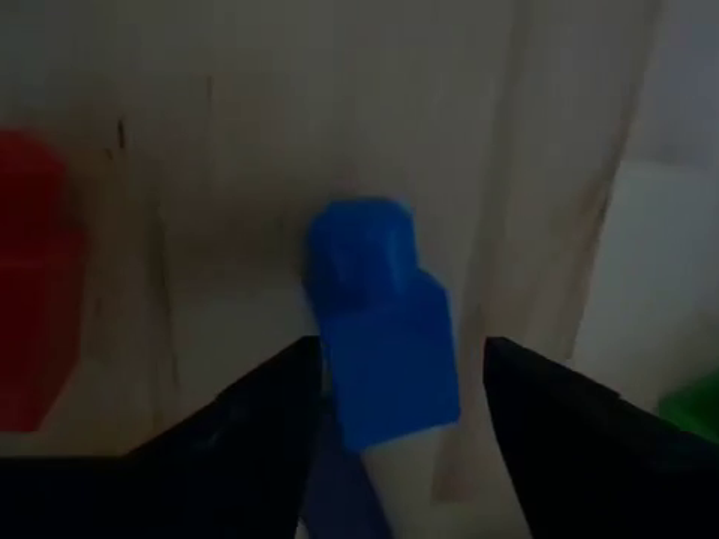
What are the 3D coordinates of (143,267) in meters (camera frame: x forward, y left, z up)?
(0.124, 0.056, 0.001)

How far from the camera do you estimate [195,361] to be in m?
0.136

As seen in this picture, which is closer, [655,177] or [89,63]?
[89,63]

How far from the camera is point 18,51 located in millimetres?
104

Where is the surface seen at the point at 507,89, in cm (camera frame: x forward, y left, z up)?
(13.3, -4.1, 5.0)

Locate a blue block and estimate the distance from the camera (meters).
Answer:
[379, 322], 0.112 meters

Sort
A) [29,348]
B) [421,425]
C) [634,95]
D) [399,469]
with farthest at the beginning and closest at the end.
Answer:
[399,469] > [634,95] > [421,425] > [29,348]

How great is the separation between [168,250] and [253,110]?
0.137 feet

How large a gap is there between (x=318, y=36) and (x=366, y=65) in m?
0.014

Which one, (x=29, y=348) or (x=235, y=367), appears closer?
(x=29, y=348)

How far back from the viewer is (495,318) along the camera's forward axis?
156 millimetres

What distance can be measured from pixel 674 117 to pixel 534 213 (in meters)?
0.054

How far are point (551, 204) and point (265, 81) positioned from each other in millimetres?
91

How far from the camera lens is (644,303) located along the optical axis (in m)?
0.170

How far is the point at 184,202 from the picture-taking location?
0.122 meters

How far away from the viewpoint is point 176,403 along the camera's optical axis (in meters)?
0.138

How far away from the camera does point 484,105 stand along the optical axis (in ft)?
0.437

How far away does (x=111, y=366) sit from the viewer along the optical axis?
13.0cm
